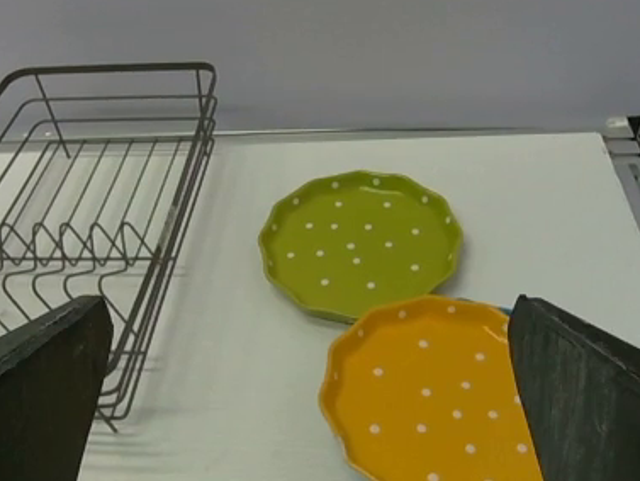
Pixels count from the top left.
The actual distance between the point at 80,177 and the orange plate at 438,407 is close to 49.9 centimeters.
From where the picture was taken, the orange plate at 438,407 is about 50.2 centimeters away.
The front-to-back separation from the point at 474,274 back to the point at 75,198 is 12.5 centimeters.
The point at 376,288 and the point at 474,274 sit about 9.3 centimeters from each other.
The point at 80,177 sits 77.5 centimeters from the camera.
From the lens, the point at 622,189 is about 68.8 centimeters away.
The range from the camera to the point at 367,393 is 50.9 centimeters.
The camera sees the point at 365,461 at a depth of 46.8 centimeters.
